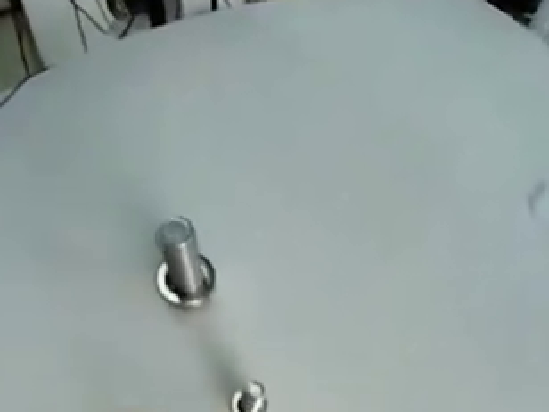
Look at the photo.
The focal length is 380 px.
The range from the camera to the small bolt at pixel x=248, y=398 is 19.0 centimetres.
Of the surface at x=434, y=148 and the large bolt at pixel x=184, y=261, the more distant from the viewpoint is the surface at x=434, y=148.
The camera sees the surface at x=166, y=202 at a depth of 27.5 centimetres.
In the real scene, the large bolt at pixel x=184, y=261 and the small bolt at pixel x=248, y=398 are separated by 8.5 centimetres, point to point.
